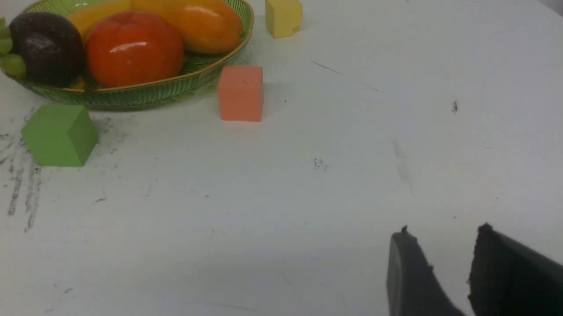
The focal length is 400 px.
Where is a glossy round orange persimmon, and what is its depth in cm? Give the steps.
Location: (133, 44)
Edge pixels: (86, 54), (182, 40)
Size in the image = sqrt((182 - 86)^2 + (54 - 40)^2) = 97 px
True size: about 8.5 cm
Distance from the camera = focal length * true size / size in the image = 400 * 8.5 / 97 = 35.1 cm
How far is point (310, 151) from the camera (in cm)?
33.1
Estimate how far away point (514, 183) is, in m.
0.307
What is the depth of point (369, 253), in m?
0.260
